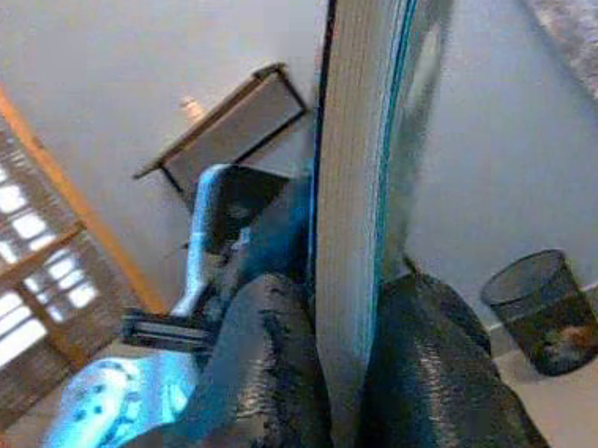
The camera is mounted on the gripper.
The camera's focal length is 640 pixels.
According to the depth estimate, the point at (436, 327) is 71 millimeters from the camera.
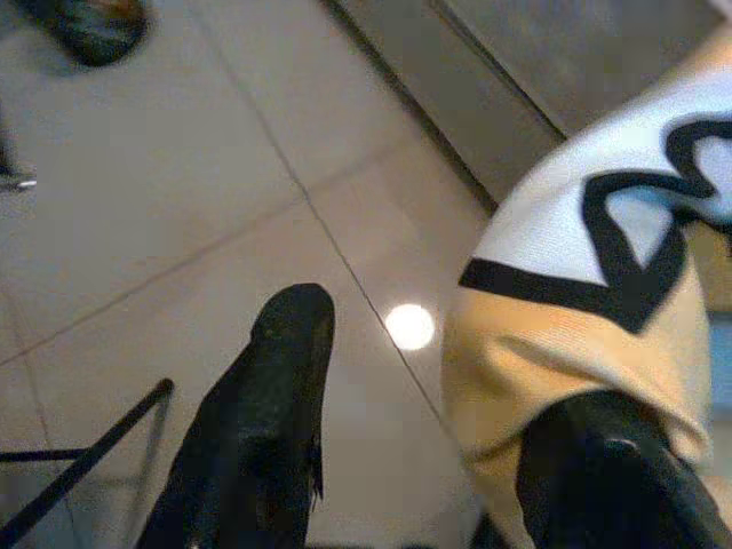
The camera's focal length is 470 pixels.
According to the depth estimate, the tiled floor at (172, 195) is 855 millimeters from the camera.
